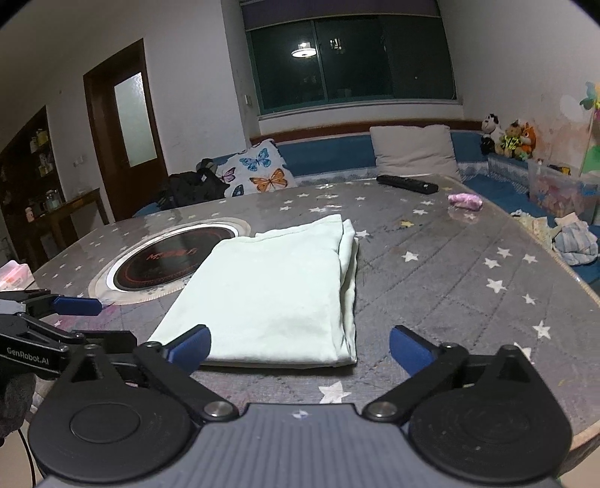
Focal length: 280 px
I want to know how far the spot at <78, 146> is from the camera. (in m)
2.14 m

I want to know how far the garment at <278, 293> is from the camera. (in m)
0.25 m

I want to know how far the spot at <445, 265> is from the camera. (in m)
0.28 m

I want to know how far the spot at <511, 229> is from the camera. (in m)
0.33 m

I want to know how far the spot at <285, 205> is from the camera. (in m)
0.59 m

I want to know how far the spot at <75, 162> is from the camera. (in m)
2.23 m

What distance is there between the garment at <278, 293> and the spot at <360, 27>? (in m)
3.09 m

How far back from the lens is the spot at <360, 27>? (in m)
2.05 m

